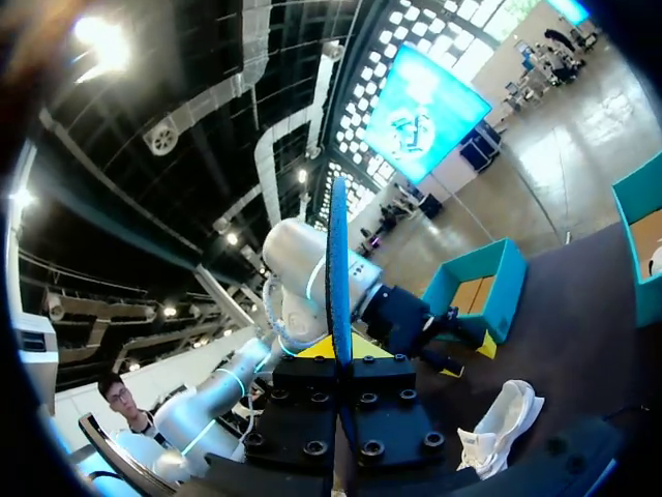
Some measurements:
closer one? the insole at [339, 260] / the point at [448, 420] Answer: the insole at [339, 260]
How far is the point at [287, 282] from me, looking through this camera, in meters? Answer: 0.332 m
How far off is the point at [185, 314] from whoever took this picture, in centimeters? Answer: 619.3 cm
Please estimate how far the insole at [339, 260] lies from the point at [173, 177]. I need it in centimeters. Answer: 584.5 cm
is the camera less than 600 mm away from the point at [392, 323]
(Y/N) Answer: Y
